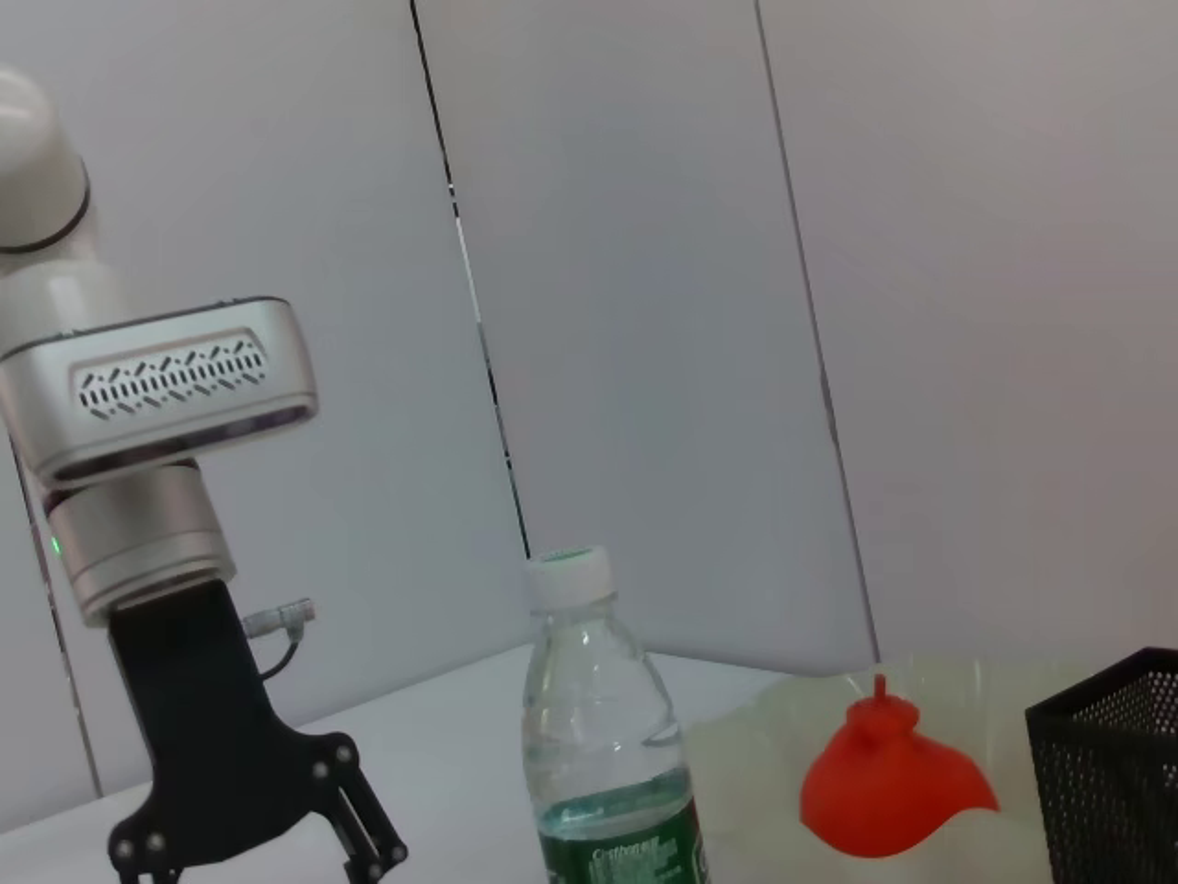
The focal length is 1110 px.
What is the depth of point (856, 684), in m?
0.595
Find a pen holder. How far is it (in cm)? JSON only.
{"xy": [1118, 772], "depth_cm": 33.1}
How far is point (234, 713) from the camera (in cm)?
41.6
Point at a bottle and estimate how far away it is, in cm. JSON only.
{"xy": [600, 744], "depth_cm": 39.0}
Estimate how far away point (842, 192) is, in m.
0.678
